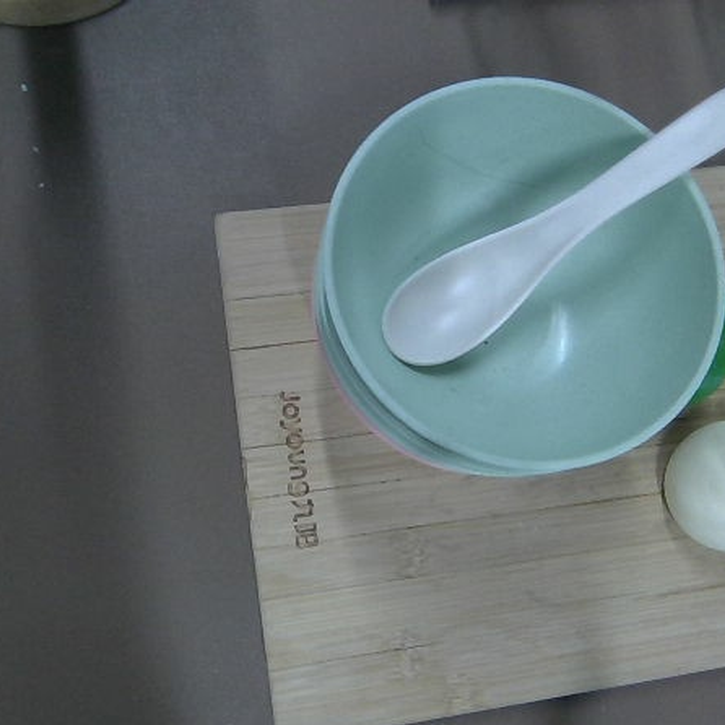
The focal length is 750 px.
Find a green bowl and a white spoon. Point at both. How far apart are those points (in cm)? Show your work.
Green bowl: at (607, 350), depth ≈ 28.6 cm
White spoon: at (462, 296), depth ≈ 28.3 cm
Offset in the image plane ≈ 5.9 cm
Depth offset = 28.6 − 28.3 = 0.3 cm
Distance = √(offset in the image plane² + depth offset²) = √(5.9² + 0.3²) = 5.9 cm
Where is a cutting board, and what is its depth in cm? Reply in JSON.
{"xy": [426, 594], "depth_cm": 34.1}
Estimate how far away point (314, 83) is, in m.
0.37
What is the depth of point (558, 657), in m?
0.35
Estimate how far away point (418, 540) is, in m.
0.34
